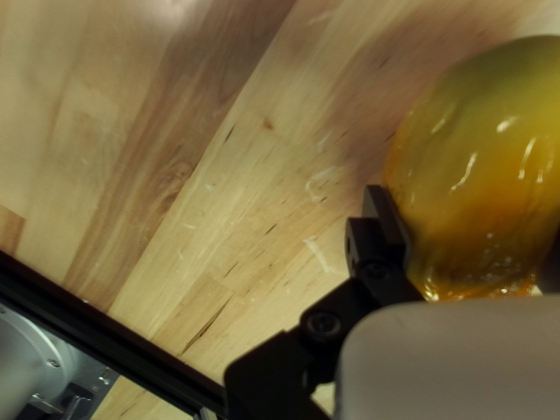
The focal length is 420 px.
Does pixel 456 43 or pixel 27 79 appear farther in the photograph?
pixel 27 79

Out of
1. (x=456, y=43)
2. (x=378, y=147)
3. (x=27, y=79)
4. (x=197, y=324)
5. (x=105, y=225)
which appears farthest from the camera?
(x=197, y=324)

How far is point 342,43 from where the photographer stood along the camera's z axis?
16.3 centimetres

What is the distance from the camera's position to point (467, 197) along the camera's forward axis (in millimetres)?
118

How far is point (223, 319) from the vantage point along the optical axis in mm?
266

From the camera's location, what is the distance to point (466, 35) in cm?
15.2

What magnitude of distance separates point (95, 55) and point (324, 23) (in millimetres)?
105

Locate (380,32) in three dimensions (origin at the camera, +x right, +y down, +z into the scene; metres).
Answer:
(0.038, -0.068, 0.158)

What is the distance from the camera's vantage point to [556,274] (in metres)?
0.131

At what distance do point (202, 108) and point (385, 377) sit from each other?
15.5cm

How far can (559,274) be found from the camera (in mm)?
130

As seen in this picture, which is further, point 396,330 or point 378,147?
point 378,147

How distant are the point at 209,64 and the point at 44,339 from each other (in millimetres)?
247

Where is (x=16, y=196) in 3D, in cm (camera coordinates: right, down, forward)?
(-15.6, -0.8, 25.0)

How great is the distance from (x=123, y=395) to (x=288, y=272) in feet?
0.678

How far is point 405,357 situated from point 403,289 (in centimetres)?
3.5

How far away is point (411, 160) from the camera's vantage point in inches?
5.08

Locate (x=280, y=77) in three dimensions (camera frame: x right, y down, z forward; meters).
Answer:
(0.001, -0.056, 0.176)

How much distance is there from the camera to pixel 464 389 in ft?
0.205

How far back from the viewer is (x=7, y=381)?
0.924 feet

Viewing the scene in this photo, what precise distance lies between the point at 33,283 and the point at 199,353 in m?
0.122

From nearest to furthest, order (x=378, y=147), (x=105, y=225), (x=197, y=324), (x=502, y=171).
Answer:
(x=502, y=171)
(x=378, y=147)
(x=105, y=225)
(x=197, y=324)

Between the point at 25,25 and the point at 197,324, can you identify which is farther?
the point at 197,324
